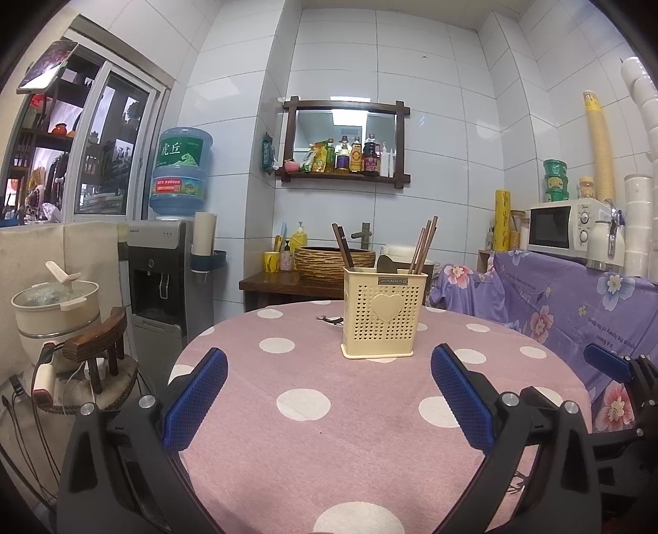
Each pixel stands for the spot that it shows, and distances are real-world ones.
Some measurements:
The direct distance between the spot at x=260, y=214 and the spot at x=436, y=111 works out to 128.8 centimetres.
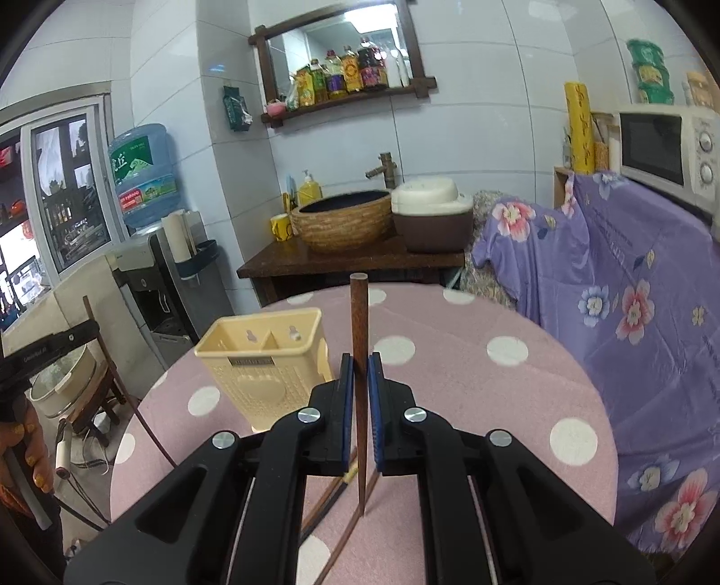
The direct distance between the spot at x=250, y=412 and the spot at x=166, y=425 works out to 20.8 centimetres.
